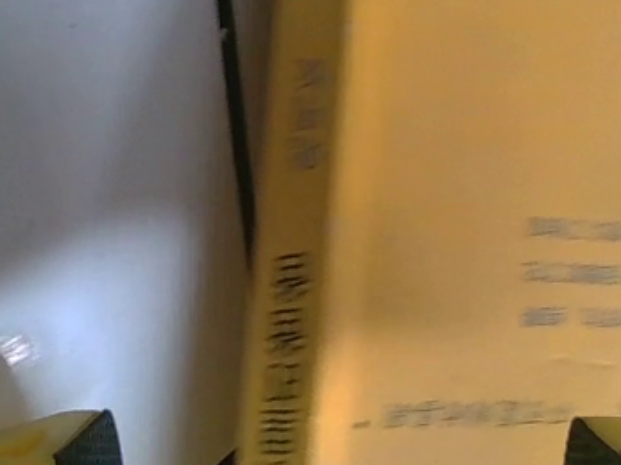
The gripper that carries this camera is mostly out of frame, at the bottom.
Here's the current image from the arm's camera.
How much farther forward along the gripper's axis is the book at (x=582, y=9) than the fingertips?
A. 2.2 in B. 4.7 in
A
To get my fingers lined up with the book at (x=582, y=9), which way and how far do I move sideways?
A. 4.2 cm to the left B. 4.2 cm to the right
B
